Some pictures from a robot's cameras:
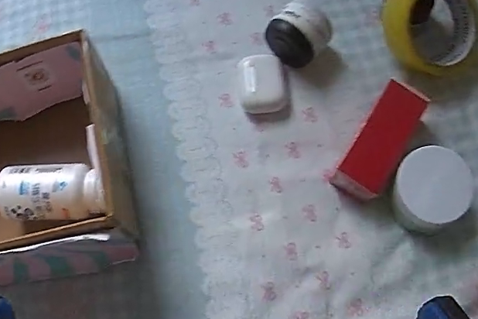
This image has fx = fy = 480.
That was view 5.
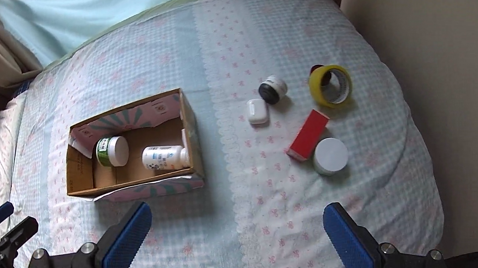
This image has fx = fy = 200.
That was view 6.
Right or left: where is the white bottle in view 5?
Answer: Left.
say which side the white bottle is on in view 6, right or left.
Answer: Left.
